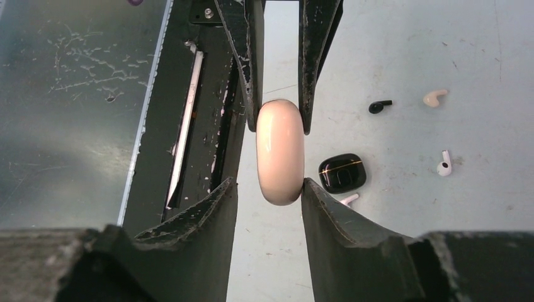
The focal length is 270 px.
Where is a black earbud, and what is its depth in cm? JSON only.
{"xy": [379, 106], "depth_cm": 33.6}
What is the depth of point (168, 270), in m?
0.05
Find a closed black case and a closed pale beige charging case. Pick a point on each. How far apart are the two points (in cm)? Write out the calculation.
Closed black case: at (340, 172), depth ≈ 31.7 cm
Closed pale beige charging case: at (280, 151), depth ≈ 12.3 cm
Offset in the image plane ≈ 8.2 cm
Depth offset = 31.7 - 12.3 = 19.4 cm
Total distance = √(offset in the image plane² + depth offset²) = √(8.2² + 19.4²) = 21.1 cm
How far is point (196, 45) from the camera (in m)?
0.41
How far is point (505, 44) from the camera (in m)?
0.33
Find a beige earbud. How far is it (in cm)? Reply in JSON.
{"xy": [435, 97], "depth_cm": 32.7}
